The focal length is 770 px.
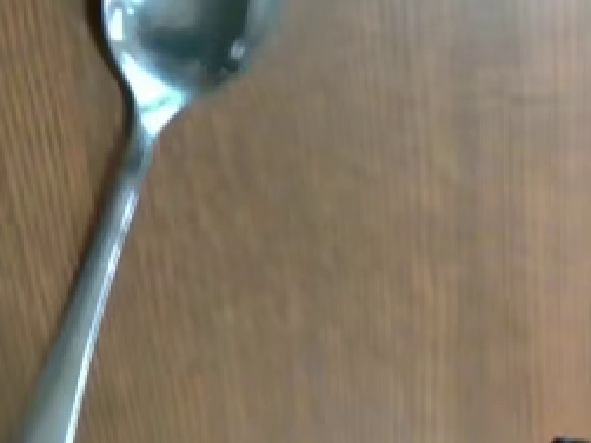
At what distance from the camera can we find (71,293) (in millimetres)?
207

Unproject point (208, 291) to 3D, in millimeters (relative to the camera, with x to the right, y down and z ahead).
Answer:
(-25, 19, 215)

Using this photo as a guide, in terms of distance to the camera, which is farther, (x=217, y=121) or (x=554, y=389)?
(x=554, y=389)

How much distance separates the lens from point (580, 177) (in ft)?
0.732

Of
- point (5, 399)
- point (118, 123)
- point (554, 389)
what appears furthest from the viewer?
point (554, 389)

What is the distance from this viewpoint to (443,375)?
0.237m

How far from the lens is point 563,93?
0.702 feet

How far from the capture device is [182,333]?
0.218 m

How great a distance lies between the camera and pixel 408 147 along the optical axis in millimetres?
211

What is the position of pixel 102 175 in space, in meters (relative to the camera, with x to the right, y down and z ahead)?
(-0.052, -0.012, 0.199)

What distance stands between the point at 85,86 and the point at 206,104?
0.103ft

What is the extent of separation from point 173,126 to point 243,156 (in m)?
0.021

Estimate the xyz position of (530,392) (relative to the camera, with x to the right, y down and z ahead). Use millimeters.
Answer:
(69, 51, 244)

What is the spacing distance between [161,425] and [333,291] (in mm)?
65

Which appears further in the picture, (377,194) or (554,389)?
(554,389)

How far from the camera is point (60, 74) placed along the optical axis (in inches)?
7.40

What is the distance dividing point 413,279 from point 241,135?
0.065 meters

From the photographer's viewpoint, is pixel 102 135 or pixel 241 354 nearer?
pixel 102 135

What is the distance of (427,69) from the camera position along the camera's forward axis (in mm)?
205

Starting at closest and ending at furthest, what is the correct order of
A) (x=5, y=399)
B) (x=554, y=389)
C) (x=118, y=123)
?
(x=118, y=123) → (x=5, y=399) → (x=554, y=389)

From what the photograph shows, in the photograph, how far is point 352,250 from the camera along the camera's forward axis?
0.717 ft

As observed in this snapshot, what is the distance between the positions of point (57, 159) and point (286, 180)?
61 millimetres

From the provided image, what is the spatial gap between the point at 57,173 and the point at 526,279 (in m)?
0.135
